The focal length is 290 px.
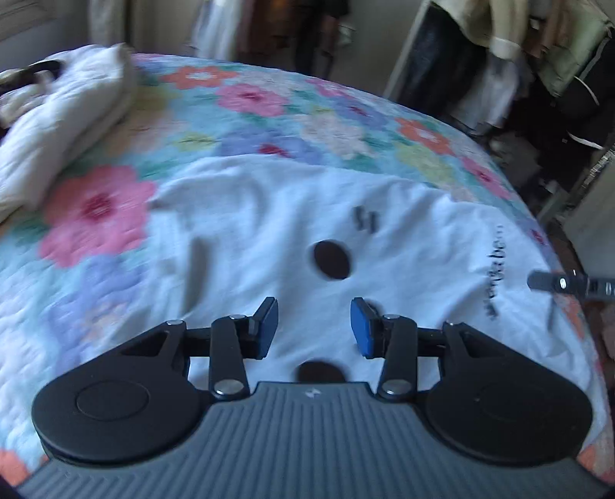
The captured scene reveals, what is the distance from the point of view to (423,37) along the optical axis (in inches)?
33.80

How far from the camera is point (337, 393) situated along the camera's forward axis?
0.197ft

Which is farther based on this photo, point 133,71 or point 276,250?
point 133,71

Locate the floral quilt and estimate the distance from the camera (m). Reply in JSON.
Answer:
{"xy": [269, 96], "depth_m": 0.546}

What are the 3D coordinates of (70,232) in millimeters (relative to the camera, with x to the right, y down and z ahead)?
(-257, -6, 224)

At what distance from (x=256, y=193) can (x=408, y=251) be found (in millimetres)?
198

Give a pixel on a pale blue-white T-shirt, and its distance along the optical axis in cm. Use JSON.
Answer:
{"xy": [269, 215], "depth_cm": 30.7}

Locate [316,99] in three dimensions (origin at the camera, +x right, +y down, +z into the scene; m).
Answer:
(0.012, -0.322, 0.609)

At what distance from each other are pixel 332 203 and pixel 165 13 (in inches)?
55.03

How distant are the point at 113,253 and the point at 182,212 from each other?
8.5 centimetres

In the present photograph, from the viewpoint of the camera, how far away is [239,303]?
0.236 metres

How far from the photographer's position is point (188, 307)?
0.718 ft

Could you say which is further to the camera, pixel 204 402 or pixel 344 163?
pixel 344 163

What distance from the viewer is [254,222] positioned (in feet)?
0.975

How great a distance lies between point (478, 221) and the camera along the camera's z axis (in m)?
0.361

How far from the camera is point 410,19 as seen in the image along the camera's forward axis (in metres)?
0.992

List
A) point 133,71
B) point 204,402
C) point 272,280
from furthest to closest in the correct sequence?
point 133,71
point 272,280
point 204,402

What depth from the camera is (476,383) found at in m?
0.056

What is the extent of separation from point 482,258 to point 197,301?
0.359 meters
